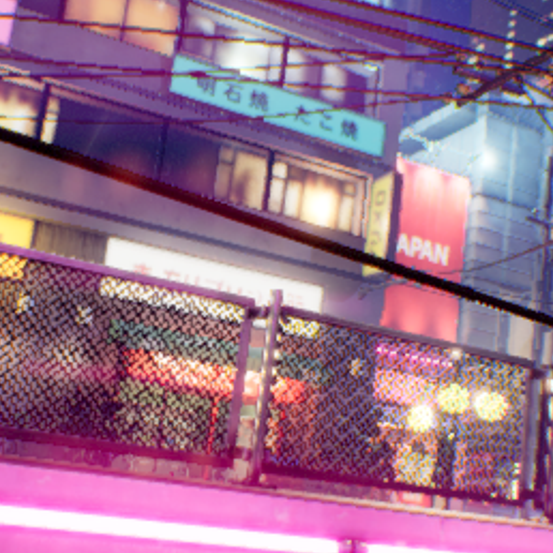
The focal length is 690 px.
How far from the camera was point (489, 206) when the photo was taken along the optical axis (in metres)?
21.8

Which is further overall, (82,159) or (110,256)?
(110,256)

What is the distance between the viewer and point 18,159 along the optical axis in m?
14.0

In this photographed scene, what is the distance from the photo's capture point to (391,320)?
19772 mm

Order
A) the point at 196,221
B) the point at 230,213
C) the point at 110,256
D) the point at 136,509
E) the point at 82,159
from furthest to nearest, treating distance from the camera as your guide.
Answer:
the point at 196,221, the point at 110,256, the point at 136,509, the point at 230,213, the point at 82,159

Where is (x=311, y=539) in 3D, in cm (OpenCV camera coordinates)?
(18, 152, 391)

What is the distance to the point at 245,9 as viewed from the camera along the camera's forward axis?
680 inches

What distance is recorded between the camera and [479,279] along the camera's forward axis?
21171 mm

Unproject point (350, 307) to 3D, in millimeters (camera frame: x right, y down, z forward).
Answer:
(1668, 836, 17291)

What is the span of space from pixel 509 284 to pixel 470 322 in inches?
75.2

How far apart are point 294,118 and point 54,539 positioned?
14923 mm

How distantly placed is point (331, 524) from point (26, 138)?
3.17 meters

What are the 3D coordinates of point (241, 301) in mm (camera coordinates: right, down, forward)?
(-273, 184, 4717)

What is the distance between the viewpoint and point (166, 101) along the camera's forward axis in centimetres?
1586

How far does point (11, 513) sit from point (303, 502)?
178 cm

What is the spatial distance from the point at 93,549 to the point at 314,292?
1367cm

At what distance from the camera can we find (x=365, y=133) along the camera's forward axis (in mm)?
18254

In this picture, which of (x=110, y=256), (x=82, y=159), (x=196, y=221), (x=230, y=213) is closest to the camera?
(x=82, y=159)

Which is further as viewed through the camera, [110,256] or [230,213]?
[110,256]

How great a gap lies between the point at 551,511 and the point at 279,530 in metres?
2.47

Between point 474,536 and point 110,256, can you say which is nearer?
point 474,536

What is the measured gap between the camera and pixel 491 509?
1949 cm

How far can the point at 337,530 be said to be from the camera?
13.8 ft
